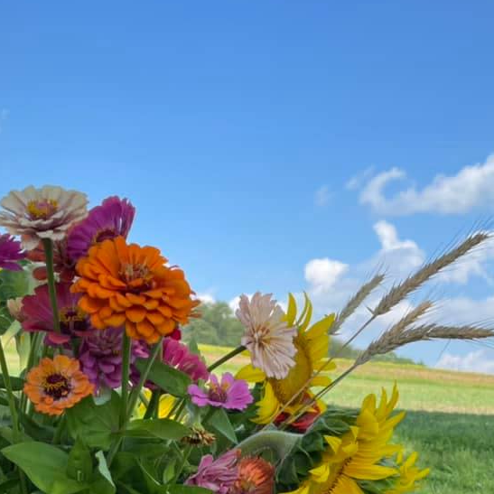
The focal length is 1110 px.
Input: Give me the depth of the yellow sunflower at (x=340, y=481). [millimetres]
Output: 1163 millimetres
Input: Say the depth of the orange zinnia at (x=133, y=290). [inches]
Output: 38.4 inches
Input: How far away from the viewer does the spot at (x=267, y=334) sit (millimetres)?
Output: 1101 millimetres
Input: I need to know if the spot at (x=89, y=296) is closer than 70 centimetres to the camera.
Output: No
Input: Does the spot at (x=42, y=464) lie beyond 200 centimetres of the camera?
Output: No
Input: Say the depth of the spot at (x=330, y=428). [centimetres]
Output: 114.3 centimetres
